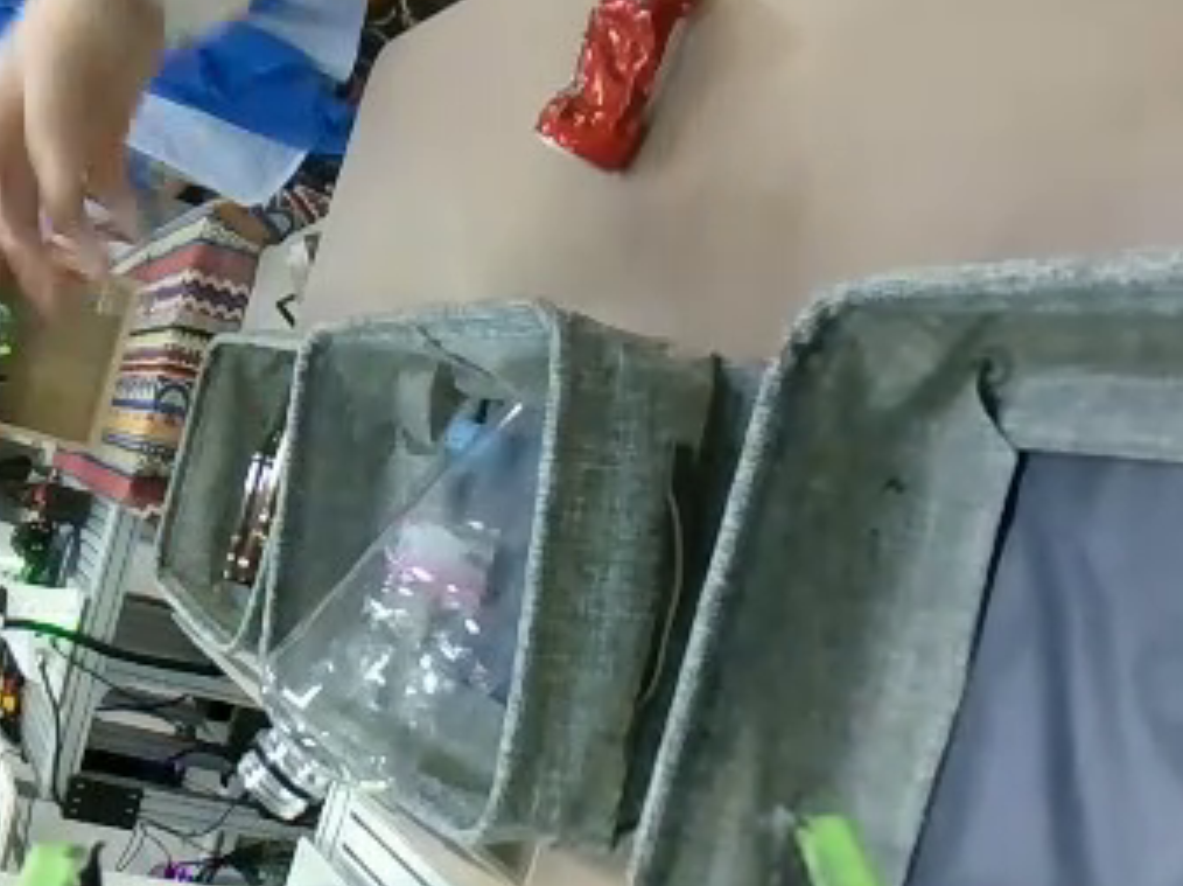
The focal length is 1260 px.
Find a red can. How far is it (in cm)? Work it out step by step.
Pixel: (600, 117)
Edge pixels: (586, 37), (663, 71)
Size in pixels = √((663 - 586)² + (71 - 37)²) = 84 px
True size ≈ 4.5 cm
Distance from the camera = focal length × true size / size in pixels = 1260 × 4.5 / 84 = 67.5 cm
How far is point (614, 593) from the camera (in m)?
0.478
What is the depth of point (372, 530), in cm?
75.5
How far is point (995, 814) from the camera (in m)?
0.354
